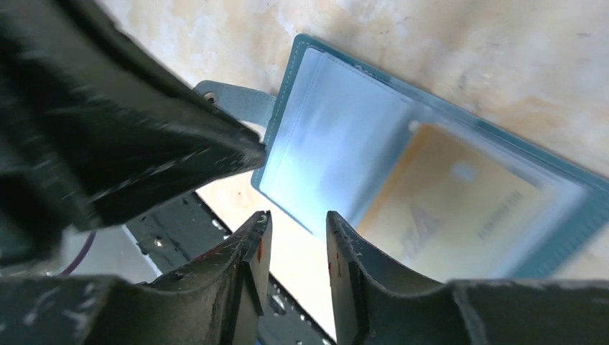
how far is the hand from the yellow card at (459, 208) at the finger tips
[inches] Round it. 3 inches
